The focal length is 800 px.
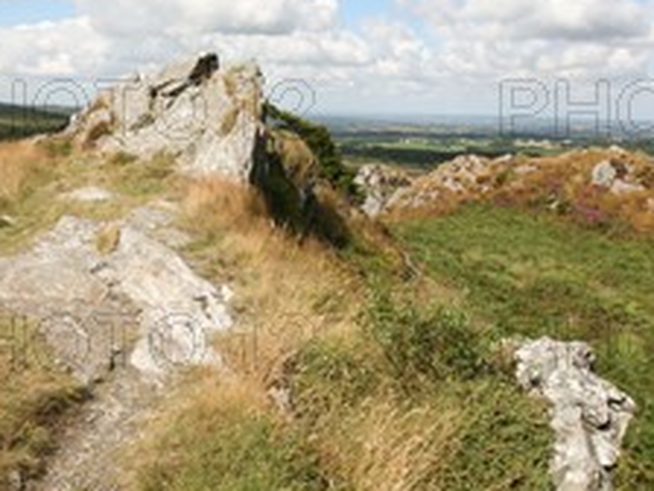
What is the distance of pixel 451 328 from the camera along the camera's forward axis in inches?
523

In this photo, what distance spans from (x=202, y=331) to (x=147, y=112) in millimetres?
13216

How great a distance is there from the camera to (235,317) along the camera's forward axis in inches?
542

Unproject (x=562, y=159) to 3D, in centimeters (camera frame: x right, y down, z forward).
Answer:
(1420, -548, 5256)

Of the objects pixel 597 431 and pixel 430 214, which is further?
pixel 430 214

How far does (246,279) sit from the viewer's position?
603 inches

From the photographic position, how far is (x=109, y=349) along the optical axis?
12.3 metres

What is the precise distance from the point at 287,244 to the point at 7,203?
23.7ft

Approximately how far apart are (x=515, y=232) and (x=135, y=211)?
29.0 metres

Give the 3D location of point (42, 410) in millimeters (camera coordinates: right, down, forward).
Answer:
(-3796, 2193, 10345)

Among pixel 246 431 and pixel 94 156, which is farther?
pixel 94 156

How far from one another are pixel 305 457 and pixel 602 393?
6.21 m

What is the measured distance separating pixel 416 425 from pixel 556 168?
144ft

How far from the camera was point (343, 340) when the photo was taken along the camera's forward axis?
502 inches

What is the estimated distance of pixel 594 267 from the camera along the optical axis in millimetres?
37433

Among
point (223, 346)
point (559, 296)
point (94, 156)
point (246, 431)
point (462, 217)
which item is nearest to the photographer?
point (246, 431)

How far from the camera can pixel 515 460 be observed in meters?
10.8

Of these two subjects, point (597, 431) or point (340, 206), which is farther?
point (340, 206)

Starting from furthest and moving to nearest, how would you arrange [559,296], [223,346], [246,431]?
[559,296], [223,346], [246,431]

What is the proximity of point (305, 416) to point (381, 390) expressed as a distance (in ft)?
4.04

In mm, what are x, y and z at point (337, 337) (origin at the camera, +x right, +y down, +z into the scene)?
(84, 1420, 12846)

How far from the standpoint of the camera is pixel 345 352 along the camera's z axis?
1229 cm

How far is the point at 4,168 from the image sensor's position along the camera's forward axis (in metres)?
20.7
